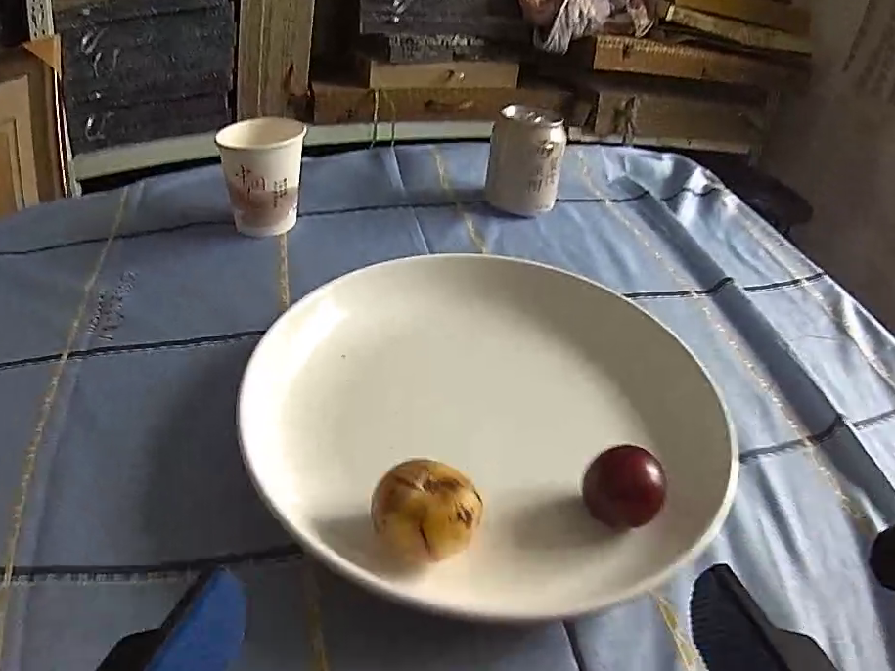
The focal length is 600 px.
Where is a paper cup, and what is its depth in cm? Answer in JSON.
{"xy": [262, 176], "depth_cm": 41.4}
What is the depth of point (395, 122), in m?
1.24
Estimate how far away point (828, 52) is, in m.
1.23
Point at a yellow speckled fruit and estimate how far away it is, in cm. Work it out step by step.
Position in the image: (428, 516)
Edges: (375, 532), (476, 488)
Span in pixels = √((476 − 375)² + (532 − 488)²) = 110 px
Physical span ≈ 4.4 cm
Distance = focal length × physical span ÷ span in pixels = 600 × 4.4 ÷ 110 = 24.0 cm
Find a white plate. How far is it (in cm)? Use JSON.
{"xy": [378, 326], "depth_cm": 36.2}
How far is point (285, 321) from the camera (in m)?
0.32
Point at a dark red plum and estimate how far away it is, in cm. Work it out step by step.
Position in the image: (624, 487)
Edges: (583, 501), (664, 474)
Span in pixels = √((664 − 583)² + (501 − 474)²) = 85 px
Physical span ≈ 3.9 cm
Distance = focal length × physical span ÷ span in pixels = 600 × 3.9 ÷ 85 = 27.5 cm
